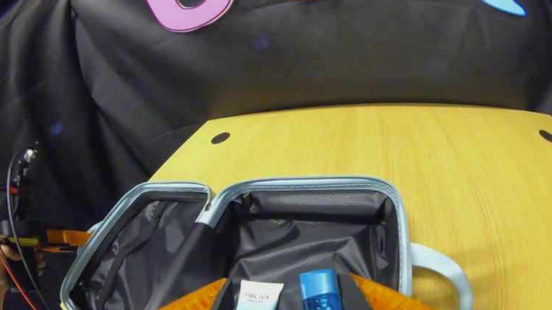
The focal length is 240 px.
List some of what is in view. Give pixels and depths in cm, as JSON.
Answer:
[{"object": "open suitcase", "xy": [254, 195], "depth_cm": 31.8}]

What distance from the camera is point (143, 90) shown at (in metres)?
0.665

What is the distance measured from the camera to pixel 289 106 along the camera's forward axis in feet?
2.093

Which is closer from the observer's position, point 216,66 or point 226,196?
point 226,196

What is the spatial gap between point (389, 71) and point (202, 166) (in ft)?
1.726

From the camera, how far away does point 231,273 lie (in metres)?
0.260

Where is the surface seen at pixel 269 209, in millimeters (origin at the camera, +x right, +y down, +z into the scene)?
(-10, 87, 318)

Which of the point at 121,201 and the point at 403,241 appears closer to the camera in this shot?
the point at 403,241

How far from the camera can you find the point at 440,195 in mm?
290

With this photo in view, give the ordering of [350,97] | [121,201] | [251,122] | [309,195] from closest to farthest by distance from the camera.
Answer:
[309,195], [121,201], [350,97], [251,122]

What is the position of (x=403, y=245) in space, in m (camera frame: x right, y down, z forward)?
(0.124, 0.096, 0.184)

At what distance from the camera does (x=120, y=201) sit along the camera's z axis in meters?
0.366

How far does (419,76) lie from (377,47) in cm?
13.4

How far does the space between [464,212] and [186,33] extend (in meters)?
0.750

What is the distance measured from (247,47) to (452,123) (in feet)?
1.767

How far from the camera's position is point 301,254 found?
273 mm

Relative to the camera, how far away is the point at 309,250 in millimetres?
275

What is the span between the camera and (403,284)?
151mm
